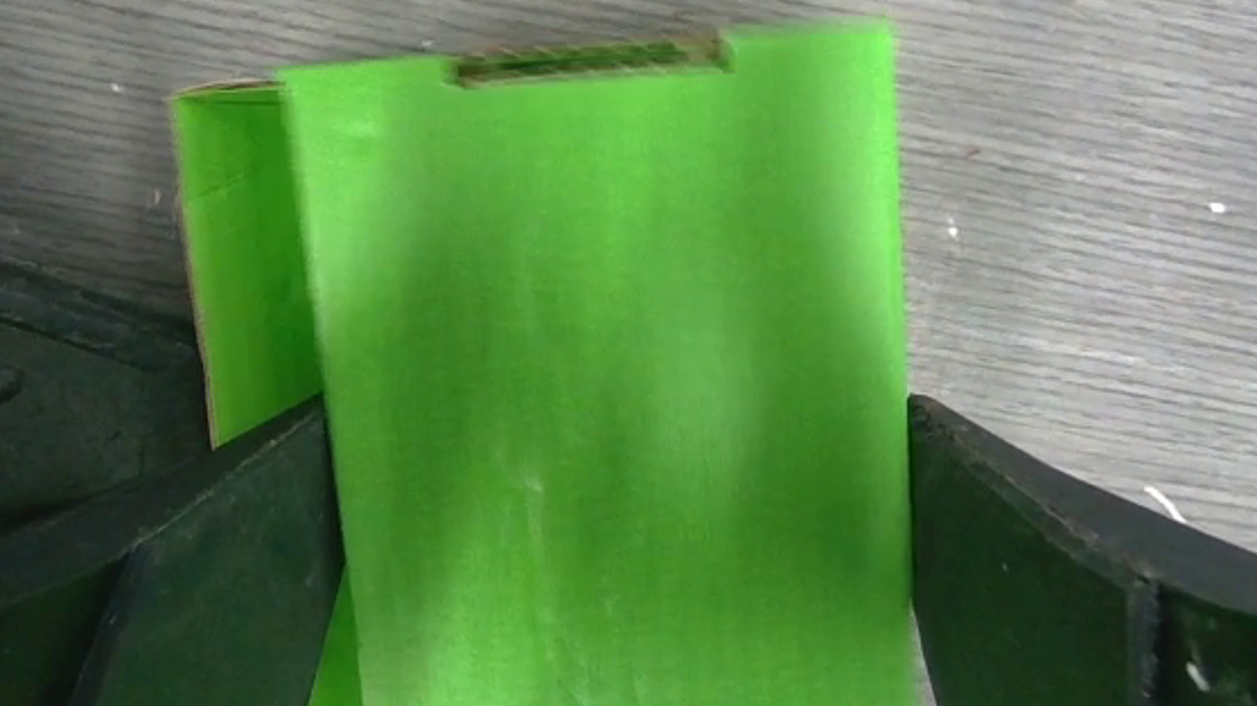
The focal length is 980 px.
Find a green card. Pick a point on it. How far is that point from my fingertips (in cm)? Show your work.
Where the fingertips would meet: pixel (616, 417), depth ≈ 14.9 cm
Green card: pixel (603, 240), depth ≈ 12.4 cm
Ahead = object depth − fingertip depth = 12.4 − 14.9 = -2.5 cm
Right of the fingertips ≈ -0.1 cm
Down from the fingertips ≈ -2.5 cm
Straight-line distance = √(ahead² + right² + down²) = √((-2.5)² + (-0.1)² + (-2.5)²) = 3.5 cm
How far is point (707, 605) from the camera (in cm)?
13.0
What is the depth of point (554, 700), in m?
0.131
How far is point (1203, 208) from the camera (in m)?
0.159
